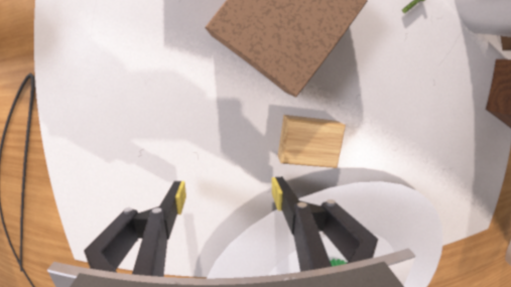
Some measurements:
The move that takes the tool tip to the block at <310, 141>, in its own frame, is 4.8 cm right, 3.3 cm up and 0.9 cm back.
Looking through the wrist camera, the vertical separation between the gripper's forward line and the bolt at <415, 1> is 13.0 cm up.
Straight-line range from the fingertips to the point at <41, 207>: 17.9 cm.
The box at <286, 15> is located 10.8 cm from the end effector's fingertips.
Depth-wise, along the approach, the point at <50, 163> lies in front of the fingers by 2.0 cm.
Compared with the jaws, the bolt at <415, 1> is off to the right.
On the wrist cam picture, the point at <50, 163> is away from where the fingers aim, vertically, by 0.4 cm up.
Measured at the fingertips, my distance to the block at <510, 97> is 24.3 cm.
